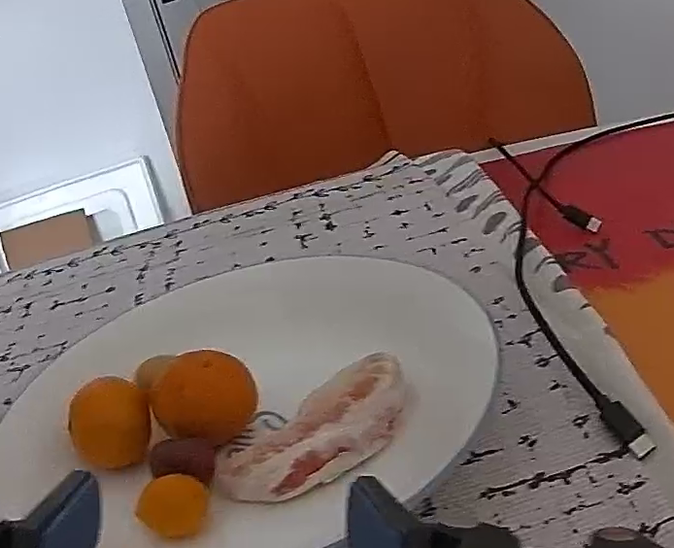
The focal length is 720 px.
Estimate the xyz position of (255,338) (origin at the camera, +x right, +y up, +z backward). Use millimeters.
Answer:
(-39, -31, -345)

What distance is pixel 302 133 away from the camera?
2.640 ft

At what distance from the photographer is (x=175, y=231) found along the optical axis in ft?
1.822

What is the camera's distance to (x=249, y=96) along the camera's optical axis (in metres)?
0.780

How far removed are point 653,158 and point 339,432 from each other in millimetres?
364

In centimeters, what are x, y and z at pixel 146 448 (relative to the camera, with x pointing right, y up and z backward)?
(-7.8, -7.2, -28.6)

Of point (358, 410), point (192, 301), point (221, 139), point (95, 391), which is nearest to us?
point (358, 410)

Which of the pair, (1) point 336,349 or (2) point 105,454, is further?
(1) point 336,349

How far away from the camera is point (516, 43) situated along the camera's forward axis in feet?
2.633

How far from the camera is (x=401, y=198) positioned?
1.629ft

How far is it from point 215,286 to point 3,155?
161.0cm

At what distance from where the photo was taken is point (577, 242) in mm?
408

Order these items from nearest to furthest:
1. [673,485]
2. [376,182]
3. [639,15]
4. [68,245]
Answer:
[673,485] < [376,182] < [639,15] < [68,245]

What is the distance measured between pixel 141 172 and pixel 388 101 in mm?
1072

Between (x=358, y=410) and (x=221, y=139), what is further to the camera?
(x=221, y=139)

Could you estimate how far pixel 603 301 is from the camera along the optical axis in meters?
0.348

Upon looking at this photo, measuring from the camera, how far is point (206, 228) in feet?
1.793

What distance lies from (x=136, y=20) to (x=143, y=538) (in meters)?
1.607

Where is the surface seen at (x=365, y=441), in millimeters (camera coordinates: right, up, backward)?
(11, -61, -260)

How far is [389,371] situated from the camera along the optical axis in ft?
0.932

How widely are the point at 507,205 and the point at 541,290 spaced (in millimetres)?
102

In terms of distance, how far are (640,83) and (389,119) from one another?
616 millimetres
